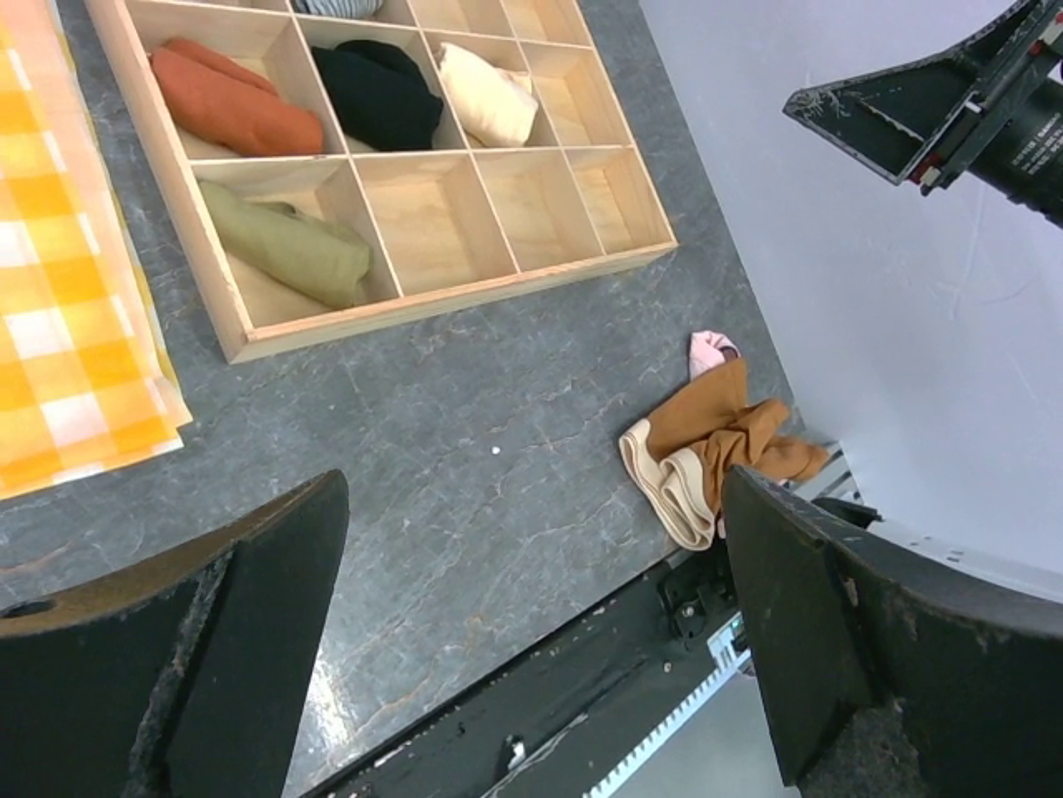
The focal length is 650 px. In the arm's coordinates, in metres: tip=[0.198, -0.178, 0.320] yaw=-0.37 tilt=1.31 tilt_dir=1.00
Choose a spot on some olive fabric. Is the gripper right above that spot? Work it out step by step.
Olive fabric: pixel (319, 258)
Going straight down, the gripper lands at: (227, 582)
Offset right in the image ≈ 0.015 m
Offset up in the image ≈ 0.204 m
Image right, in the arm's axes = (cos(yaw), sin(yaw)) = (cos(-0.37), sin(-0.37)) = (0.932, -0.362)
Image up, in the arm's axes = (-sin(yaw), cos(yaw)) = (0.362, 0.932)
Move = offset right × image right + offset up × image up = 0.015 × (0.932, -0.362) + 0.204 × (0.362, 0.932) = (0.088, 0.185) m
New position = tip + move = (0.198, -0.178) + (0.088, 0.185) = (0.286, 0.007) m
Distance to move = √(0.088² + 0.185²) = 0.205 m
Lined up (within 0.02 m)? 0.205 ≥ 0.02, so no
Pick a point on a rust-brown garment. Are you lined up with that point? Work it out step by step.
Rust-brown garment: pixel (223, 107)
Going straight down, the gripper lands at: (227, 582)
Offset right in the image ≈ -0.058 m
Offset up in the image ≈ 0.288 m
Image right, in the arm's axes = (cos(yaw), sin(yaw)) = (cos(-0.37), sin(-0.37)) = (0.932, -0.362)
Image up, in the arm's axes = (-sin(yaw), cos(yaw)) = (0.362, 0.932)
Move = offset right × image right + offset up × image up = -0.058 × (0.932, -0.362) + 0.288 × (0.362, 0.932) = (0.050, 0.289) m
New position = tip + move = (0.198, -0.178) + (0.050, 0.289) = (0.248, 0.111) m
Distance to move = √(0.050² + 0.289²) = 0.293 m
Lined up (within 0.02 m)? 0.293 ≥ 0.02, so no
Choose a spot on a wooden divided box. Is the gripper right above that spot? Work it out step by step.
Wooden divided box: pixel (467, 223)
Going straight down, the gripper lands at: (227, 582)
Offset right in the image ≈ 0.139 m
Offset up in the image ≈ 0.298 m
Image right, in the arm's axes = (cos(yaw), sin(yaw)) = (cos(-0.37), sin(-0.37)) = (0.932, -0.362)
Image up, in the arm's axes = (-sin(yaw), cos(yaw)) = (0.362, 0.932)
Move = offset right × image right + offset up × image up = 0.139 × (0.932, -0.362) + 0.298 × (0.362, 0.932) = (0.237, 0.227) m
New position = tip + move = (0.198, -0.178) + (0.237, 0.227) = (0.435, 0.049) m
Distance to move = √(0.237² + 0.227²) = 0.328 m
Lined up (within 0.02 m)? 0.328 ≥ 0.02, so no
